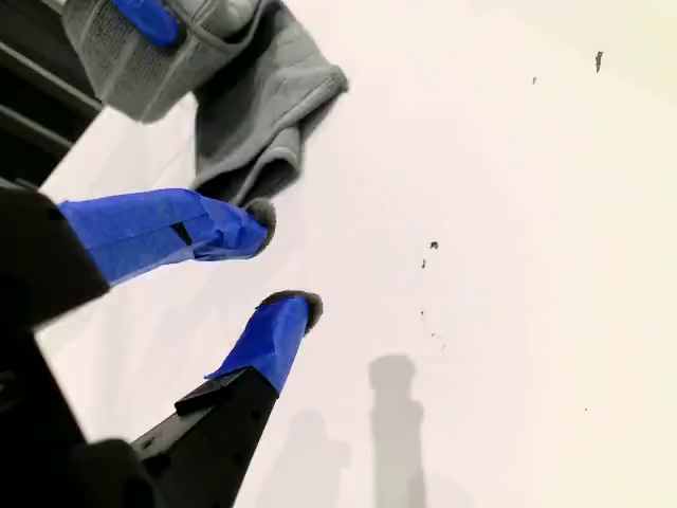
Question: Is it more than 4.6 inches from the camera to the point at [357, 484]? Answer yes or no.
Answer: yes

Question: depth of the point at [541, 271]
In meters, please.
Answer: 0.165

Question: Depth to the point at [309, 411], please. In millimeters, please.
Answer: 206

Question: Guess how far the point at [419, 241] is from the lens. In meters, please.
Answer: 0.204

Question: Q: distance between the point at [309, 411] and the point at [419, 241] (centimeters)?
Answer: 8.7

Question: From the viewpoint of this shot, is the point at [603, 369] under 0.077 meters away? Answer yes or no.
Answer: no

